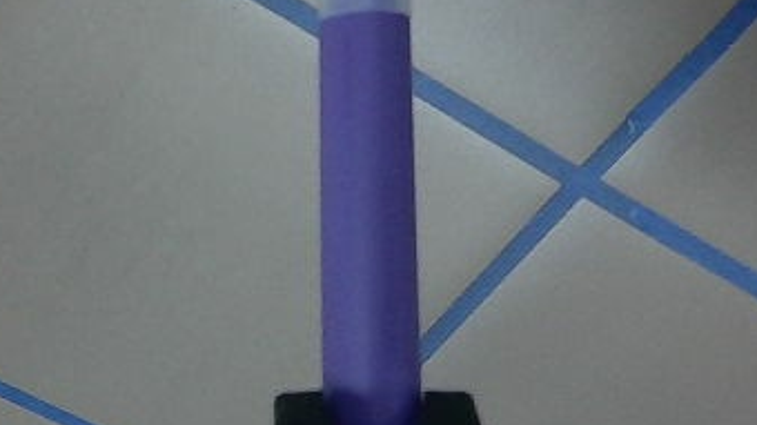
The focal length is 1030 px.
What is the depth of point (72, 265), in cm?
44.3
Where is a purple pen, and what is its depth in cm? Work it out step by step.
Location: (368, 152)
Opposite edges: (322, 207), (413, 205)
Apparent span = √((413 − 322)² + (207 − 205)²) = 91 px
True span ≈ 1.5 cm
Distance = focal length × true span ÷ apparent span = 1030 × 1.5 ÷ 91 = 17.0 cm
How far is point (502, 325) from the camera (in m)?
0.443
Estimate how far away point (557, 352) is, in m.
0.448
